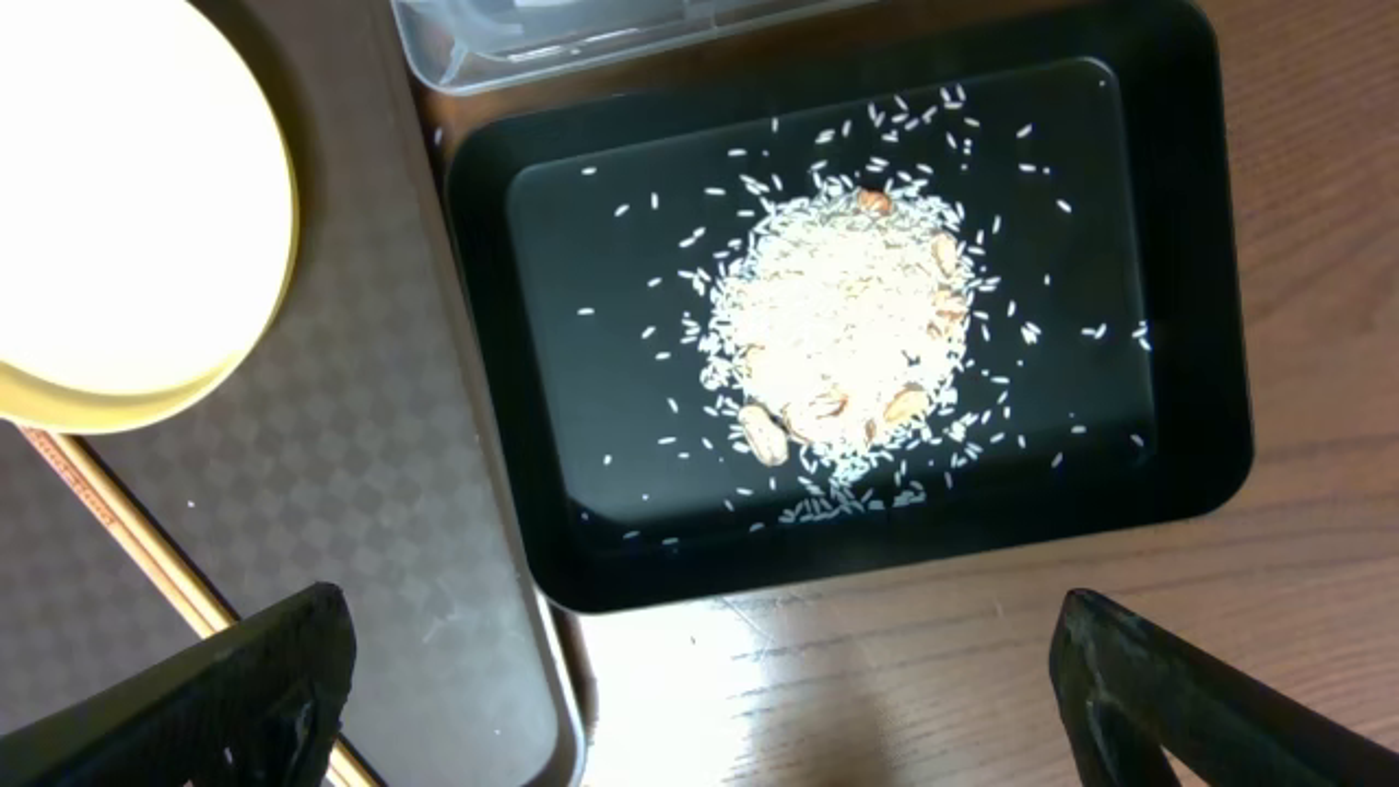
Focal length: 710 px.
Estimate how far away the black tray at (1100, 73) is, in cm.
26.1
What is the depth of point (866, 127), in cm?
28.1
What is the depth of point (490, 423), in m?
0.299
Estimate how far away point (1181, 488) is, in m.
0.276
